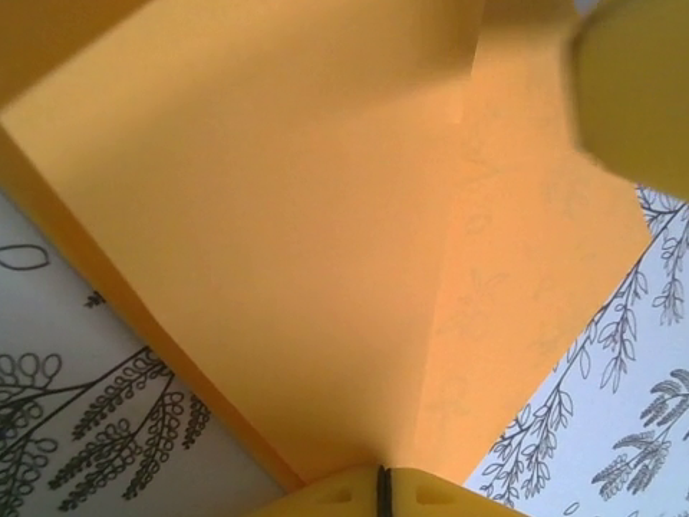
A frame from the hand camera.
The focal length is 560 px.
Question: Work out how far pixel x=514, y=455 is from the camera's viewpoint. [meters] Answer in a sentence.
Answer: As far as I can tell, pixel x=514, y=455 is 0.112 m from the camera.

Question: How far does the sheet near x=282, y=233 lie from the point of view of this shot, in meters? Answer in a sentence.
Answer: The sheet near x=282, y=233 has a depth from the camera of 0.078 m.

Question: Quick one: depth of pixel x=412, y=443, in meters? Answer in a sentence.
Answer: Seen from the camera, pixel x=412, y=443 lies at a depth of 0.096 m.

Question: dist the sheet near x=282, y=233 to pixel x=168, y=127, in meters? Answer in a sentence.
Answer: Taking depth into account, the sheet near x=282, y=233 and pixel x=168, y=127 are 0.020 m apart.

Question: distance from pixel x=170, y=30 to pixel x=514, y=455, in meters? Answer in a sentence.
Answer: Measured point to point, pixel x=170, y=30 and pixel x=514, y=455 are 0.098 m apart.

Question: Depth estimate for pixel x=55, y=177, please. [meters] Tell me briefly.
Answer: The distance from the camera to pixel x=55, y=177 is 0.064 m.

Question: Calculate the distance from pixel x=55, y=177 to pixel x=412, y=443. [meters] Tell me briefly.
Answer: The 3D distance between pixel x=55, y=177 and pixel x=412, y=443 comes to 0.068 m.

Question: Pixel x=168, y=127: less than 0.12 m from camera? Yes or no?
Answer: Yes

